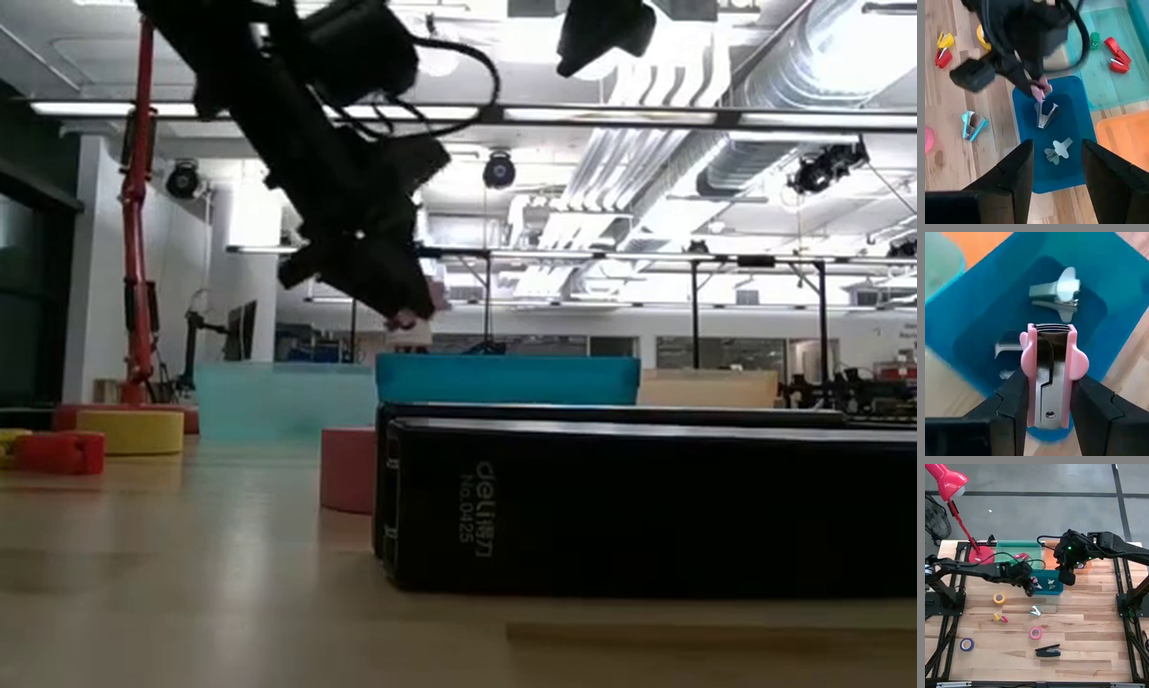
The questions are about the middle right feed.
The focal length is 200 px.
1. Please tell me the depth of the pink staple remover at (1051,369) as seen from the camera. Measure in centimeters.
8.9
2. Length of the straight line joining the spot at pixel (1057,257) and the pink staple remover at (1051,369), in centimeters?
19.2
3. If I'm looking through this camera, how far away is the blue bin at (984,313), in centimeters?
20.5
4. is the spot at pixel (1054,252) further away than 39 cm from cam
No.
